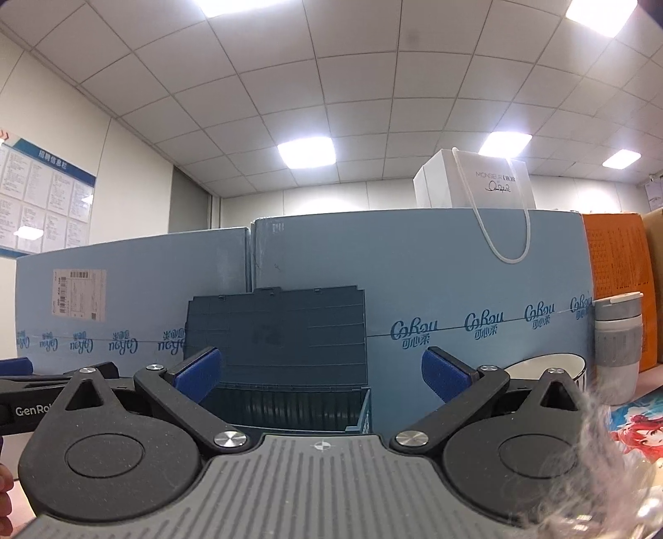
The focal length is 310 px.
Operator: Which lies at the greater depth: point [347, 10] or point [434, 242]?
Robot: point [347, 10]
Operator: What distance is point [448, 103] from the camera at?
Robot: 7.7 feet
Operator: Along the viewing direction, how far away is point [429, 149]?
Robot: 10.7 feet
